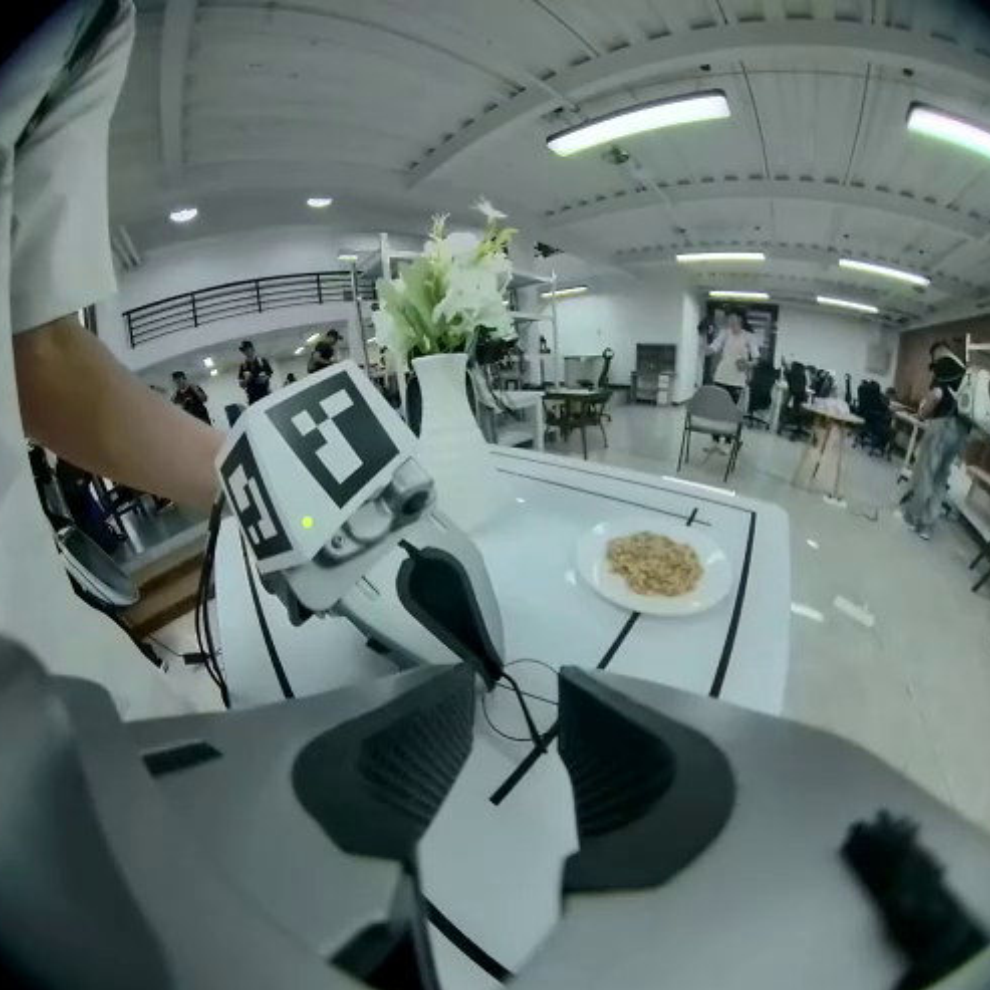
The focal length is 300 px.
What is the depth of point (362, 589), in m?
0.141
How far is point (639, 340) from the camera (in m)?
4.418
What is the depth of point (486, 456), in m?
0.343
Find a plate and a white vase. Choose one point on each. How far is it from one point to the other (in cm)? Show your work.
Plate: at (589, 555), depth: about 30.0 cm
White vase: at (456, 458), depth: about 32.4 cm
Difference in the image plane: about 17.4 cm
Depth difference = 32.4 - 30.0 = 2.4 cm
Distance = sqrt(difference in the image plane^2 + depth difference^2) = sqrt(17.4^2 + 2.4^2) = 17.6 cm
